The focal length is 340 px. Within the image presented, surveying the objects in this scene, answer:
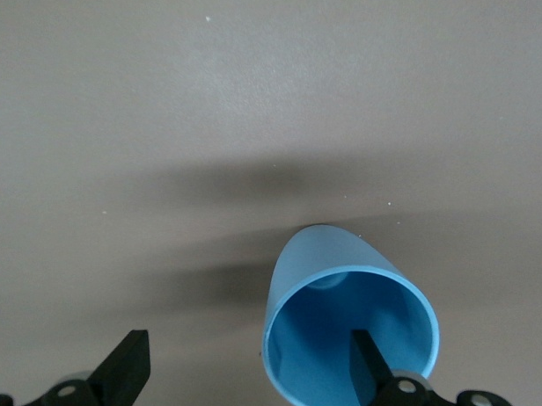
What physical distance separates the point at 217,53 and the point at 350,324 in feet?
0.661

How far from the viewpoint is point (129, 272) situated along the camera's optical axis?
0.264 meters

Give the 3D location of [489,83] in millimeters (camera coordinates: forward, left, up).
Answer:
(232, -149, 82)

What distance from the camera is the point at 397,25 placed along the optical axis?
223 millimetres

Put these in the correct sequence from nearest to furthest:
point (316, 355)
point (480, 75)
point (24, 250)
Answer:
point (316, 355) → point (480, 75) → point (24, 250)

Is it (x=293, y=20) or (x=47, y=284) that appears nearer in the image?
(x=293, y=20)

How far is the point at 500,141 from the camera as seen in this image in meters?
0.241

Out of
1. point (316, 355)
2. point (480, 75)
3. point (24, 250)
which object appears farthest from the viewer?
point (24, 250)

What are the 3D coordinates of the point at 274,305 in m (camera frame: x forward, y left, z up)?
(0.159, -0.001, -0.048)

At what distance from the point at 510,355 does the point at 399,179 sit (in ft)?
0.614

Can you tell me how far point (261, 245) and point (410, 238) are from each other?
11.3cm

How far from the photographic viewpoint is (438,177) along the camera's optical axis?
247mm

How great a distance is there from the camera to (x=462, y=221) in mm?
255

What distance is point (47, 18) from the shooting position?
0.724 ft

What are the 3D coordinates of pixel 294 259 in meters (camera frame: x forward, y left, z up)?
(0.196, -0.013, -0.033)

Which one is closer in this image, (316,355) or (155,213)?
(316,355)

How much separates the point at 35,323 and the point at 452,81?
1.201 feet

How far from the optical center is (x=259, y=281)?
0.876 ft

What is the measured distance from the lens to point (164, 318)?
0.274 metres

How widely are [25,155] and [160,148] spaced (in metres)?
0.098

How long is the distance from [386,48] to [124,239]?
23.0 centimetres

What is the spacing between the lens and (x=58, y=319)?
0.896 feet
